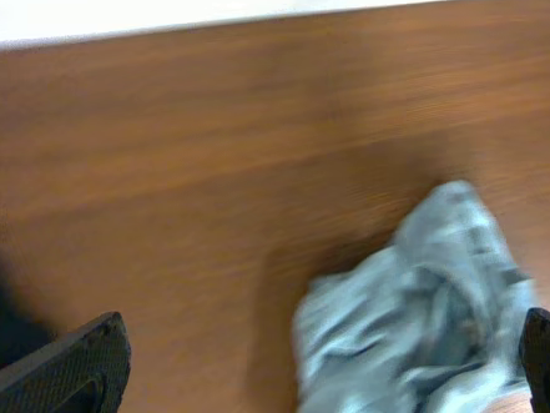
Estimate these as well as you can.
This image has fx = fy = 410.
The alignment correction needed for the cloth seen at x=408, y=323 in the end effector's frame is 2.6 in to the right and 6.7 in down.
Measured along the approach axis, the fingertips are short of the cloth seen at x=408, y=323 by 6.9 in.
